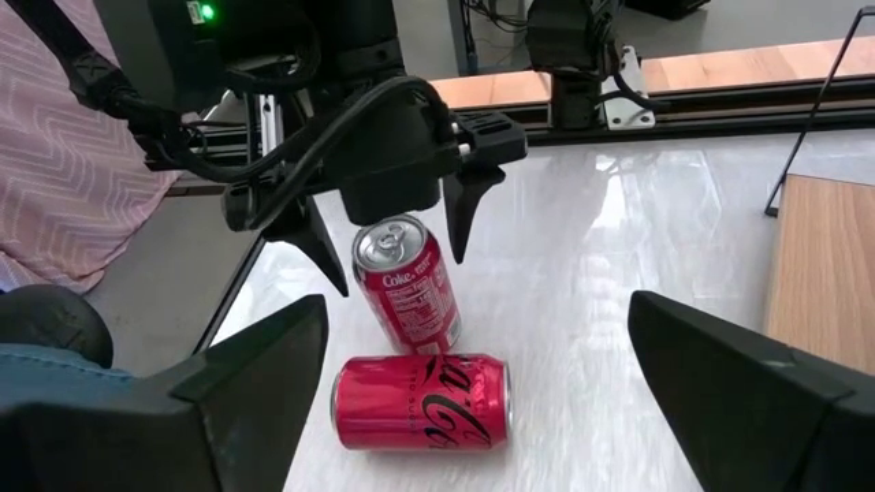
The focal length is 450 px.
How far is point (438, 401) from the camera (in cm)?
29.2
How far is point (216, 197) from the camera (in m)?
2.151
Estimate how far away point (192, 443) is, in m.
0.059
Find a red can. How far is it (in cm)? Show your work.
Position in the image: (414, 402)
Endpoints: (331, 401), (510, 401)
Size in pixels = 510 - 331 = 179 px
True size ≈ 12.4 cm
Distance = focal length * true size / size in pixels = 450 * 12.4 / 179 = 31.2 cm
